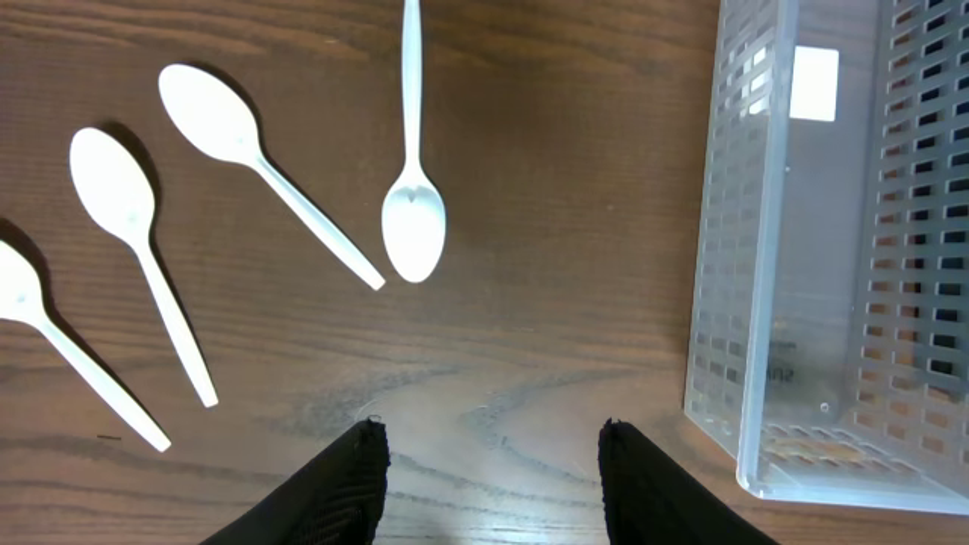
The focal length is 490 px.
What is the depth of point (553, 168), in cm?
29.9
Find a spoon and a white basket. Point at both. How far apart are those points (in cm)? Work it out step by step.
Spoon: pixel (209, 114), depth ≈ 28.2 cm
White basket: pixel (828, 373), depth ≈ 30.7 cm
Difference across the image ≈ 40.6 cm
Depth difference = 30.7 - 28.2 = 2.5 cm
Straight-line distance = sqrt(difference across the image^2 + depth difference^2) = sqrt(40.6^2 + 2.5^2) = 40.7 cm
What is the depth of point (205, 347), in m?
0.288
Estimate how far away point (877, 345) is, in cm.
28.9
